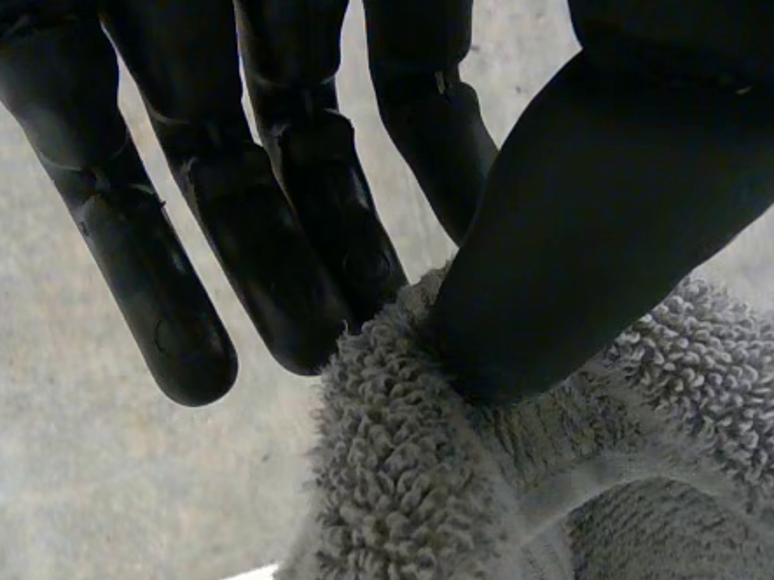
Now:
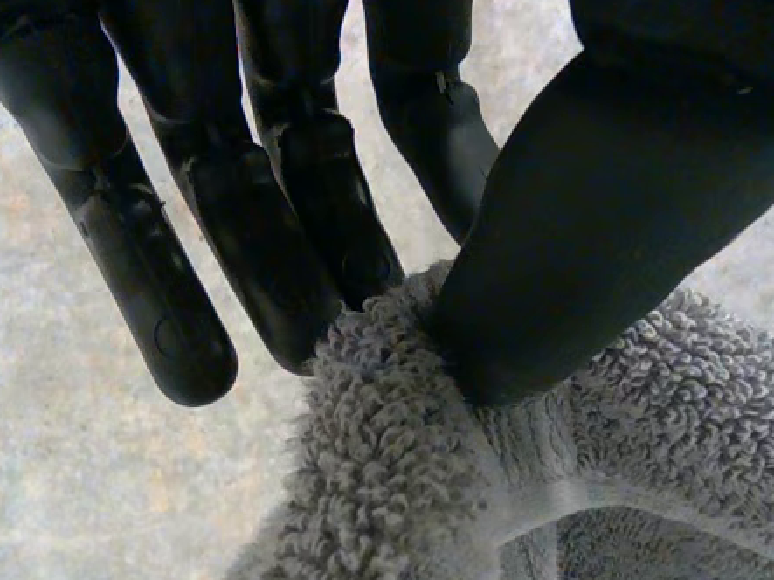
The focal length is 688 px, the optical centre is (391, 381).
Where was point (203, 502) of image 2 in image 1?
[182, 441]
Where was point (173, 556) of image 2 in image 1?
[160, 498]
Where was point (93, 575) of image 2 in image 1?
[82, 527]
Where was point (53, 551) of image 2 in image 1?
[38, 507]
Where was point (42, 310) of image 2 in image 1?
out of view
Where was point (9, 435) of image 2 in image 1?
out of view
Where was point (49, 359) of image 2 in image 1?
[6, 315]
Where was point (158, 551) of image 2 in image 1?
[143, 495]
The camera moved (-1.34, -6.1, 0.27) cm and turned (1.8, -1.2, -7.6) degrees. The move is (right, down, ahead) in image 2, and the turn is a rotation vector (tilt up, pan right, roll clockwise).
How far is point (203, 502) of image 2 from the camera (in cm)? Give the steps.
Same point in image 1: (182, 441)
Lens distortion: small
With the camera's turn undone = (182, 441) rotated by (-1.8, 1.2, 7.6) degrees = (190, 435)
Disparity in y = 435 - 502 = -67 px
Pixels from centre = 435 - 381 = 54 px
Depth = (focal length * move down - pixels from centre * move ahead) / disparity = (688 * (-6.1) - 54 * 0.27) / (-67) = (-4196.8 - 14.58) / (-67) = -4211.38 / (-67) = 62.9 cm
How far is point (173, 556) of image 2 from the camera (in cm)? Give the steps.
Same point in image 1: (160, 498)
Lens distortion: small
With the camera's turn undone = (160, 498) rotated by (-1.8, 1.2, 7.6) degrees = (160, 489)
Disparity in y = 489 - 556 = -67 px
Pixels from centre = 489 - 381 = 108 px
Depth = (focal length * move down - pixels from centre * move ahead) / disparity = (688 * (-6.1) - 108 * 0.27) / (-67) = (-4196.8 - 29.16) / (-67) = -4225.96 / (-67) = 63.1 cm
